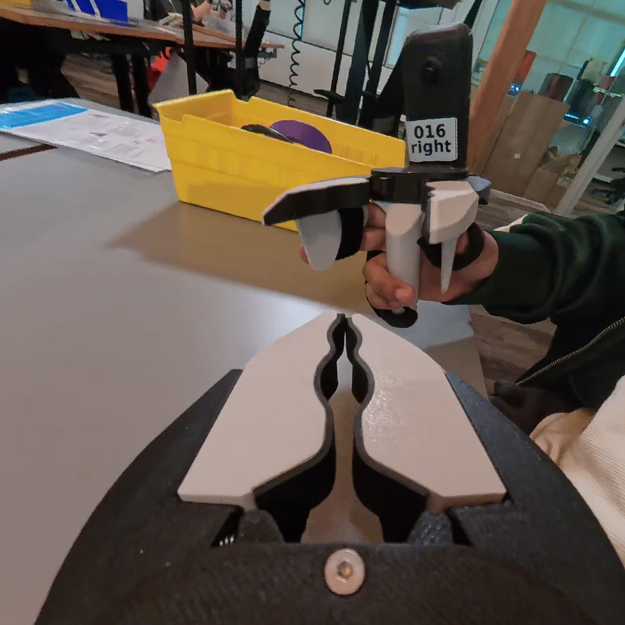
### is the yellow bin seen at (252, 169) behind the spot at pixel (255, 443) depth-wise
yes

